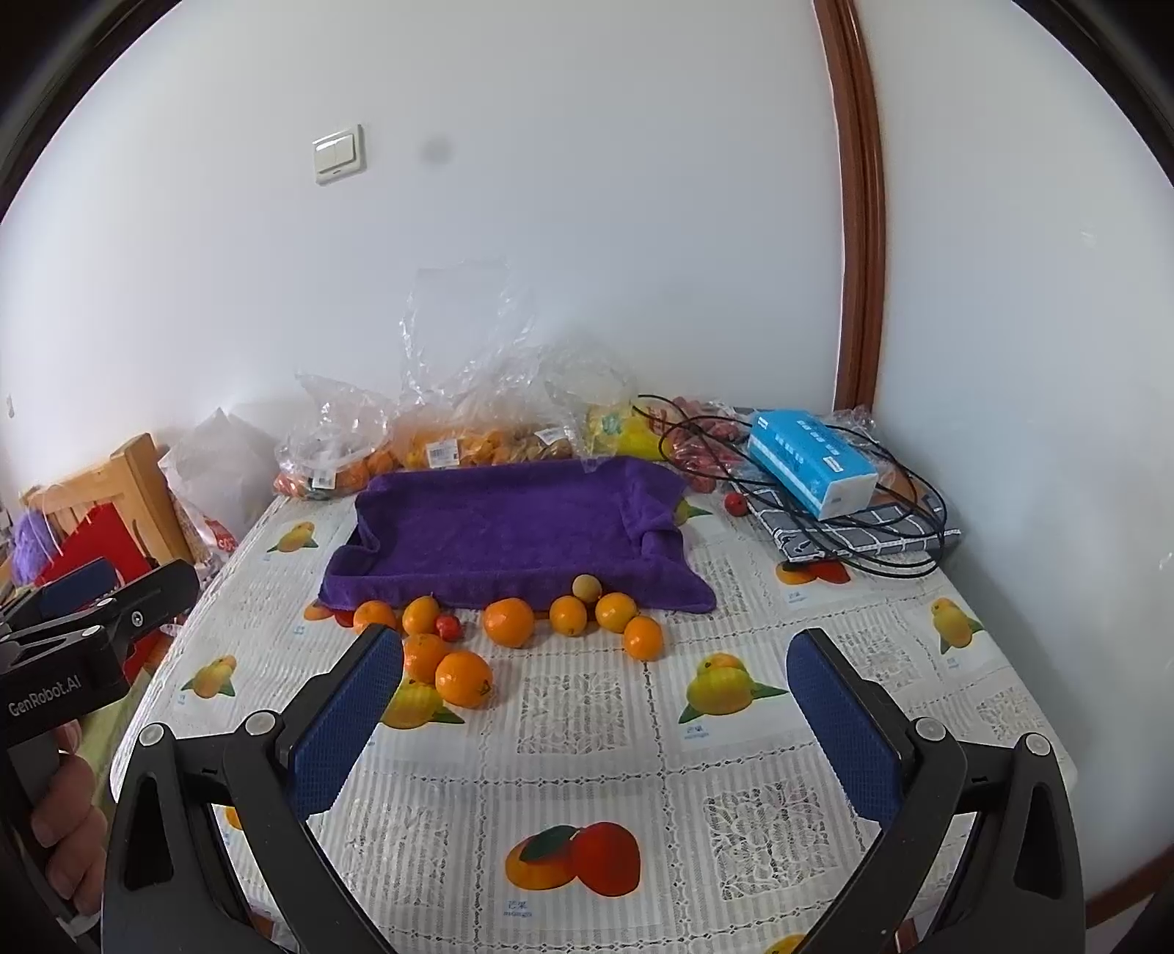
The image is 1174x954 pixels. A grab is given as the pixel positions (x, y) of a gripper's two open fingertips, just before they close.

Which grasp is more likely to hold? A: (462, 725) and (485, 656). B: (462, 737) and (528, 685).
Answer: A

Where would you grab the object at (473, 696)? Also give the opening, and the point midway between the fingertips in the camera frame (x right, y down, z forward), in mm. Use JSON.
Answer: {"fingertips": [[431, 706], [506, 671]], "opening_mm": 65, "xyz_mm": [-97, 145, 313]}

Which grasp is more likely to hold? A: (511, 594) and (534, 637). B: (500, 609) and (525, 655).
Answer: B

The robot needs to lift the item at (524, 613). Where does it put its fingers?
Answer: [[472, 638], [550, 624]]

